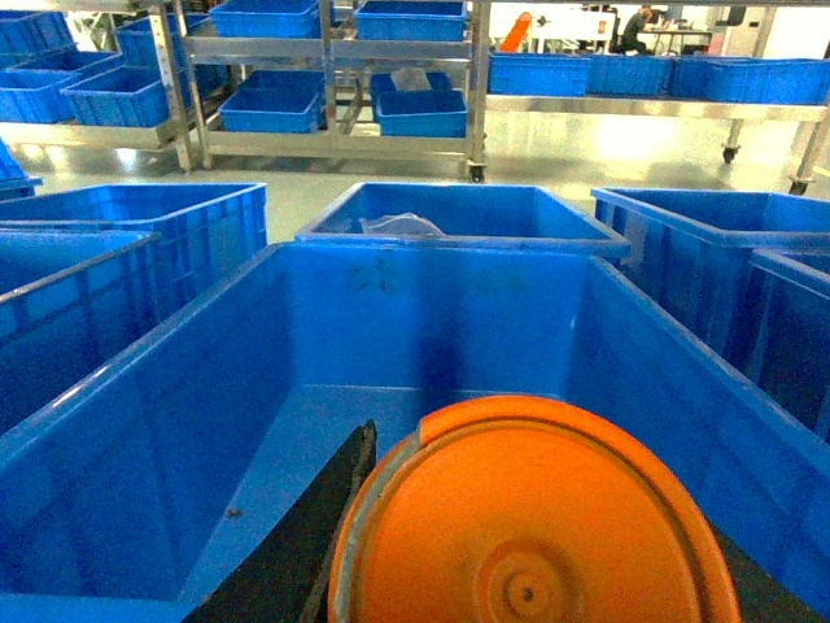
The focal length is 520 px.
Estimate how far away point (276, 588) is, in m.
0.06
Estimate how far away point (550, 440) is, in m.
0.07
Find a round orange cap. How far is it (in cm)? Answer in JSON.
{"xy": [533, 519], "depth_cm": 6.1}
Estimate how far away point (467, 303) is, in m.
0.52
